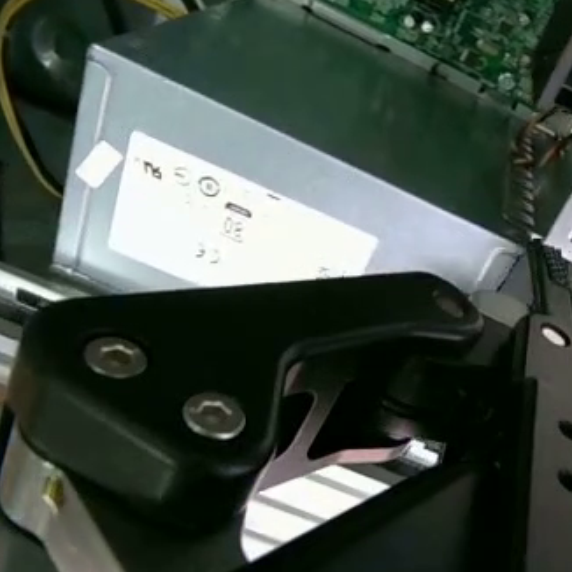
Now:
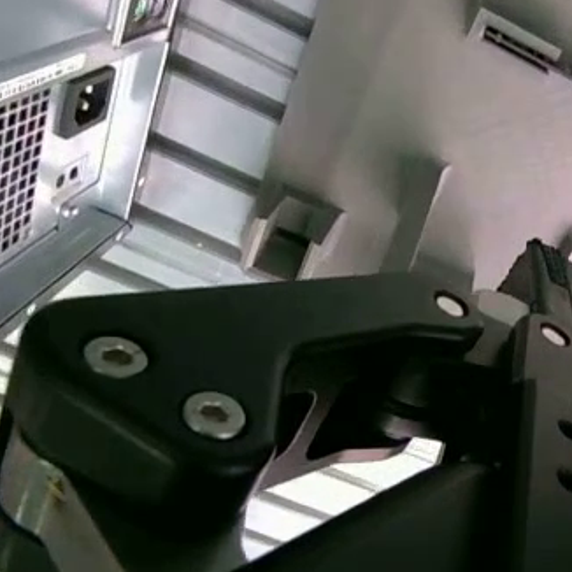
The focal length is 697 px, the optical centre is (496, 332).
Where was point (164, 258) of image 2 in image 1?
hidden
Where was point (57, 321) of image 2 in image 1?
on the gripper
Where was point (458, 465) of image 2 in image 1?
on the gripper
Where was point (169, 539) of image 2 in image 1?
on the gripper
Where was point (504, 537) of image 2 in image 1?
on the gripper
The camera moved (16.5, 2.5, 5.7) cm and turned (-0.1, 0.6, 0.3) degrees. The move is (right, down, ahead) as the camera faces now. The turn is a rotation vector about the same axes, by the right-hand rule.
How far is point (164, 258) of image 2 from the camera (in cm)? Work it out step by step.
In image 1: hidden, so can't triangulate
Depth ≈ 35.5 cm
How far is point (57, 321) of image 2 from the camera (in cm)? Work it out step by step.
In image 1: it moves with the camera, so can't triangulate
Depth ≈ 7.5 cm
